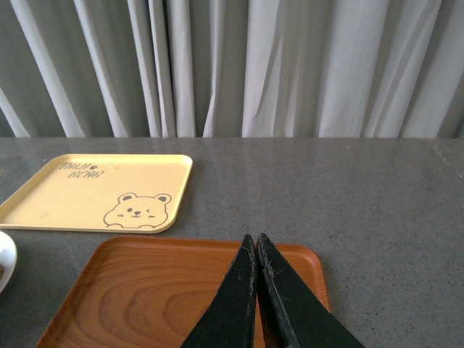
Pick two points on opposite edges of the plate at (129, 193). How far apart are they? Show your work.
Actual span ~ 31.0 cm
Edge pixels: (14, 193), (183, 193)
Span in pixels = 183 - 14 = 169 px
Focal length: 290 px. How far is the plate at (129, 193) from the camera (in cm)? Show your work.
Depth = focal length * actual span / span in pixels = 290 * 31.0 / 169 = 53.2 cm
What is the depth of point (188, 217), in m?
0.471
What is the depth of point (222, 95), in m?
0.665
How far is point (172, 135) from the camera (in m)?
0.724
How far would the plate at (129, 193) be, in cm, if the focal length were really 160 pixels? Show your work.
Depth = focal length * actual span / span in pixels = 160 * 31.0 / 169 = 29.3 cm
